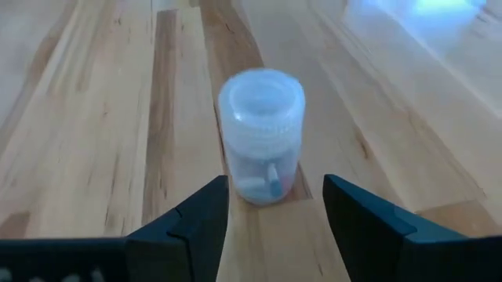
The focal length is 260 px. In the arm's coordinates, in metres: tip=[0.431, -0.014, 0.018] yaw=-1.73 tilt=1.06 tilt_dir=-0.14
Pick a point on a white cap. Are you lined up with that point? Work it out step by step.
White cap: at (262, 97)
Spot straight below the gripper: (280, 185)
Offset right in the picture ≈ -0.007 m
Offset up in the picture ≈ 0.017 m
Picture right, in the arm's axes = (cos(yaw), sin(yaw)) = (cos(-1.73), sin(-1.73)) = (-0.159, -0.987)
Picture up, in the arm's axes = (-sin(yaw), cos(yaw)) = (0.987, -0.159)
Move = offset right · picture right + offset up · picture up = -0.007 · (-0.159, -0.987) + 0.017 · (0.987, -0.159) = (0.018, 0.004) m
Target = tip + move = (0.431, -0.014) + (0.018, 0.004) = (0.449, -0.010) m
Distance to move = √(0.018² + 0.004²) = 0.018 m
Lined up (within 0.02 m)? 0.018 < 0.02, so yes
